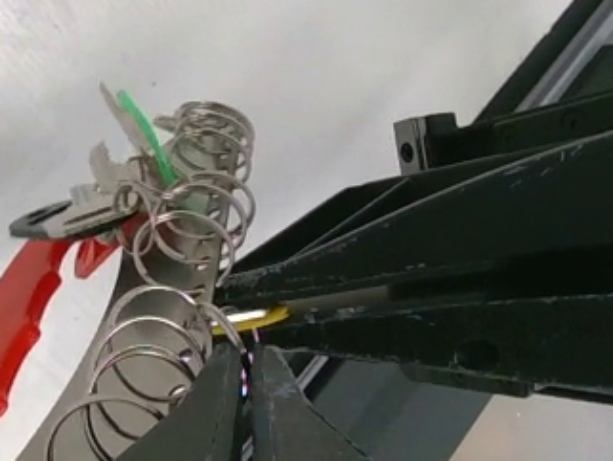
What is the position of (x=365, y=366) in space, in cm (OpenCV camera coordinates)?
(3.4, 7.9, 43.6)

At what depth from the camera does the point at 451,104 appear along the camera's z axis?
0.466 metres

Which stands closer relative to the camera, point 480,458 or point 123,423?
point 123,423

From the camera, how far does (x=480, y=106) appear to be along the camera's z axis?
0.485 meters

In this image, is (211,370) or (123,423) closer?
(211,370)

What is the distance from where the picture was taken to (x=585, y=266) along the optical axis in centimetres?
16.4

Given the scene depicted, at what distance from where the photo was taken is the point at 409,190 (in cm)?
20.6

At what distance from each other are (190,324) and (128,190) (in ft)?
0.124

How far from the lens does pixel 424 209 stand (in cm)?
16.8

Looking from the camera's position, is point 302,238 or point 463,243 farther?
point 302,238

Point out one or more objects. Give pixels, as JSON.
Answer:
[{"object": "green-covered key", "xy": [144, 131]}, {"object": "small dark ring", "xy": [35, 220]}]

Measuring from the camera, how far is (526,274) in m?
0.170

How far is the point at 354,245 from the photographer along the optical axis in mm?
172

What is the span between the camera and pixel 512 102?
0.508 m

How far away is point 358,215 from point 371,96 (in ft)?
0.748

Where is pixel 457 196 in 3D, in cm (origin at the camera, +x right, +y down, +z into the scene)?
(3.2, -0.7, 16.5)

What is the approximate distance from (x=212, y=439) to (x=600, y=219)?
95 mm
